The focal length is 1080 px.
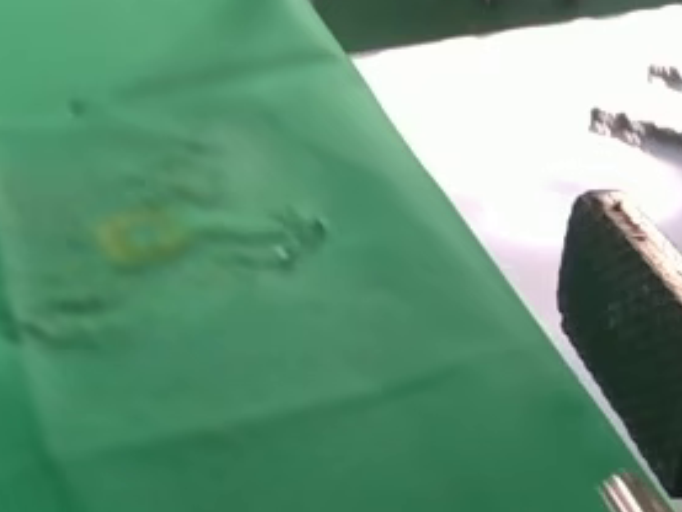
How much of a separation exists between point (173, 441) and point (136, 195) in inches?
6.48

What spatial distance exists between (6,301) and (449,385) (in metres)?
0.212

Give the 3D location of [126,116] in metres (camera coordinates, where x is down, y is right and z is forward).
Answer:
(-0.083, -0.128, 0.626)

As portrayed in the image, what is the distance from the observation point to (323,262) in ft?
1.803

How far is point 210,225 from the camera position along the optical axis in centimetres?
56.3

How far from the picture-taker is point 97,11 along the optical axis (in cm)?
71.2

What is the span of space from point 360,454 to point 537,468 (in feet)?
0.238

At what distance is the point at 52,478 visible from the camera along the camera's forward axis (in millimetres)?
440

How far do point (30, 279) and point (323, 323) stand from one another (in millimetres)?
146

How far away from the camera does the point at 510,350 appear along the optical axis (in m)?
0.514

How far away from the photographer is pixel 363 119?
25.14 inches

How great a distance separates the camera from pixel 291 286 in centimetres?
53.4

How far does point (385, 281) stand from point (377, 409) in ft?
0.264

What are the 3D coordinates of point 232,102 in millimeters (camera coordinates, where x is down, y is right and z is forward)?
(-93, -67, 645)

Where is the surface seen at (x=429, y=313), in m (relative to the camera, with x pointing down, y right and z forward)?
(0.027, 0.040, 0.529)

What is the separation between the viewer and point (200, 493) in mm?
443

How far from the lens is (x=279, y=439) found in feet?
1.533

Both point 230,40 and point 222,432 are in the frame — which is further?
point 230,40

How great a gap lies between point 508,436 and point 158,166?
24.2 cm
